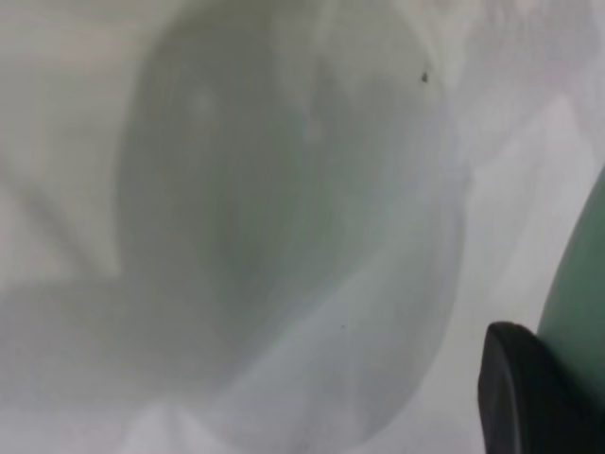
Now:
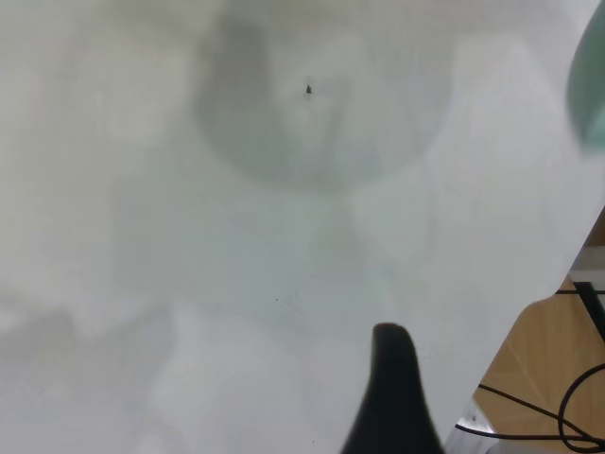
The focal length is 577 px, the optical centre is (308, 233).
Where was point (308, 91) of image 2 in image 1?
[423, 76]
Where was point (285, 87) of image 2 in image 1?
[402, 64]
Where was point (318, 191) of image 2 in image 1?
[406, 201]
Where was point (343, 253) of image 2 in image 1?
[413, 282]
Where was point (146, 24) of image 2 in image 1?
out of view
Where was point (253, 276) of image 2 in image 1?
[324, 292]
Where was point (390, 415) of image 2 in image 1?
on the gripper
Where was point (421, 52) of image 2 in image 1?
[524, 67]
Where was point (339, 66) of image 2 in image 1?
[455, 57]
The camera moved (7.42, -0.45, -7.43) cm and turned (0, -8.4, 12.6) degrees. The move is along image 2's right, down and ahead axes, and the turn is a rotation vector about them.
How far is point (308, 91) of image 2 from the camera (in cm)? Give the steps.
Same point in image 1: (423, 76)
Lens distortion: small
Corrected for the turn = (423, 76) rotated by (0, 8.4, -12.6) degrees = (474, 39)
Disparity in x = 474 - 308 = 166 px
Pixels from centre = 474 - 308 = 166 px
Depth = (focal length * move right - pixels from centre * move ahead) / disparity = (577 * 7.42 - 166 * (-7.43)) / 166 = (4281.34 - (-1233.38)) / 166 = 5514.72 / 166 = 33.2 cm
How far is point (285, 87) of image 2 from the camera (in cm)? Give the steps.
Same point in image 1: (402, 64)
Lens distortion: small
Corrected for the turn = (402, 64) rotated by (0, 8.4, -12.6) degrees = (450, 32)
Disparity in x = 450 - 285 = 165 px
Pixels from centre = 450 - 308 = 142 px
Depth = (focal length * move right - pixels from centre * move ahead) / disparity = (577 * 7.42 - 142 * (-7.43)) / 165 = (4281.34 - (-1055.06)) / 165 = 5336.4 / 165 = 32.3 cm
